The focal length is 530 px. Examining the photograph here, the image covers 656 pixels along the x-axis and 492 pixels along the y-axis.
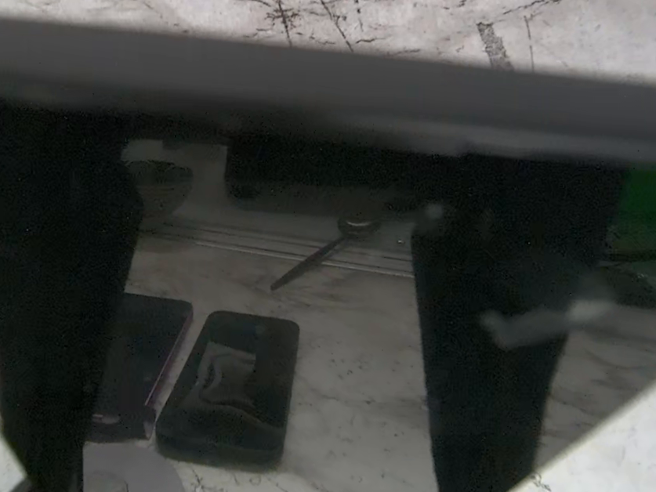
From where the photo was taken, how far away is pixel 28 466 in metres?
0.08

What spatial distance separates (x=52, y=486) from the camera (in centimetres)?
8.5

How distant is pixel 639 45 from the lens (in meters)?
0.27

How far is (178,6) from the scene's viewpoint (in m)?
0.24

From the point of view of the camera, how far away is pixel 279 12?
247 millimetres

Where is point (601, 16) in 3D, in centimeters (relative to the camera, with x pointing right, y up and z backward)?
(12.8, 10.4, -27.0)

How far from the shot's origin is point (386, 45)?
0.25 metres

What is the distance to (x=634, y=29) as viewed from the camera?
0.27 meters

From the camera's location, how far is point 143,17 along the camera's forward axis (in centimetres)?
23.7

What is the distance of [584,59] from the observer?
26.5 centimetres
